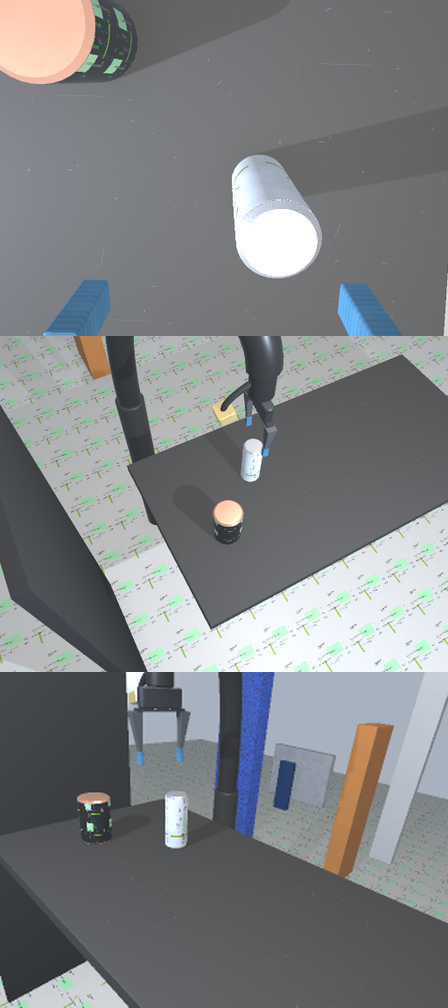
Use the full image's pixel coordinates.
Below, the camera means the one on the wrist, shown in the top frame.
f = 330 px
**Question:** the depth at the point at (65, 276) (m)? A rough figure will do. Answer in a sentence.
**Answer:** The camera sees the point at (65, 276) at a depth of 0.36m.

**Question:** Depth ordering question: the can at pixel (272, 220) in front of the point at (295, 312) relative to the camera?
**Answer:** Yes.

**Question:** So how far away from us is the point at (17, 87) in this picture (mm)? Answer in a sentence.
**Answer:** The z-distance from the camera to the point at (17, 87) is 310mm.

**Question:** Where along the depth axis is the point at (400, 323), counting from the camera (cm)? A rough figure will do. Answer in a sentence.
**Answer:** Looking through the camera, the point at (400, 323) is about 38cm away.

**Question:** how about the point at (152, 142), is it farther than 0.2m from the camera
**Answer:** Yes.

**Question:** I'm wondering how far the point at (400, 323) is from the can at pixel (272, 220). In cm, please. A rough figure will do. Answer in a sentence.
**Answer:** Taking depth into account, the can at pixel (272, 220) and the point at (400, 323) are 28cm apart.

